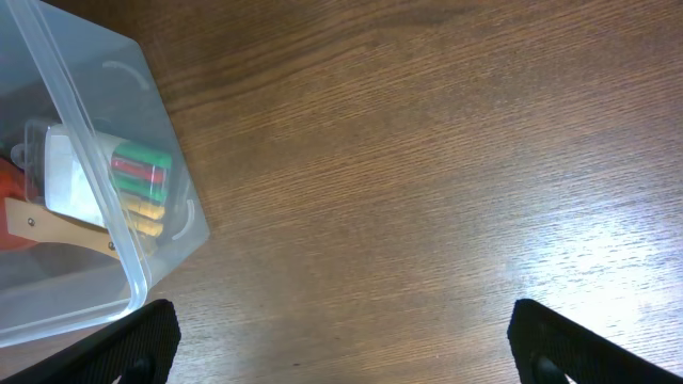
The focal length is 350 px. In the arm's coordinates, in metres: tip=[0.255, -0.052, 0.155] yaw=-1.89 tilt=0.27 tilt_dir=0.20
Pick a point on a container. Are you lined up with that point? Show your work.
Container: at (86, 127)
Going straight down, the gripper lands at: (370, 195)
Offset right in the image ≈ -0.142 m
Offset up in the image ≈ 0.050 m
Image right, in the arm's axes = (cos(yaw), sin(yaw)) = (cos(-1.89), sin(-1.89)) = (-0.314, -0.949)
Image up, in the arm's axes = (-sin(yaw), cos(yaw)) = (0.949, -0.314)
Move = offset right × image right + offset up × image up = -0.142 × (-0.314, -0.949) + 0.050 × (0.949, -0.314) = (0.092, 0.119) m
Target = tip + move = (0.255, -0.052) + (0.092, 0.119) = (0.347, 0.067) m
Length of the move = √(0.092² + 0.119²) = 0.150 m
Lined up (within 0.02 m)? 0.150 ≥ 0.02, so no
